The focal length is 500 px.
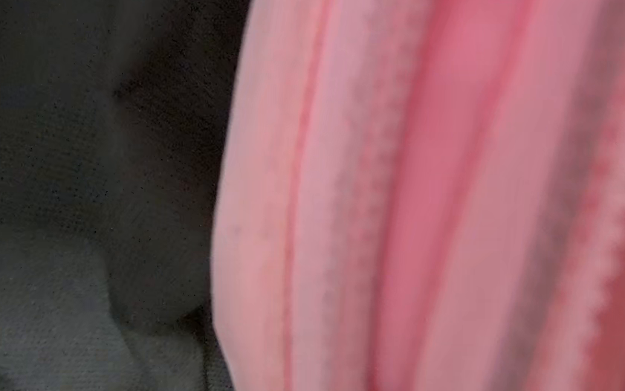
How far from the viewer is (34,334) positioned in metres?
0.102

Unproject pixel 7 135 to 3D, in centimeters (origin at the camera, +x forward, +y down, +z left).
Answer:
(8.7, -1.0, 5.1)

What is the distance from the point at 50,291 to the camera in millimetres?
99

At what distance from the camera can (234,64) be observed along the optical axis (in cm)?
8.5

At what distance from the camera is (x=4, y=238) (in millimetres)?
94

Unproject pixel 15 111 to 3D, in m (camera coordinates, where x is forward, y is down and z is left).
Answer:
(0.086, -0.013, 0.049)

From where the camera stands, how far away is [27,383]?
0.345 ft

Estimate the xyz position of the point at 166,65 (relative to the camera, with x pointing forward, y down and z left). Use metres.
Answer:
(0.080, -0.019, 0.023)

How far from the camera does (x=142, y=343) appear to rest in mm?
102

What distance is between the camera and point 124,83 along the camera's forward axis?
0.079m

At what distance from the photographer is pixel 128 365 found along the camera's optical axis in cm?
11.1

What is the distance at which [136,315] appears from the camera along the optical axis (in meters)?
0.095
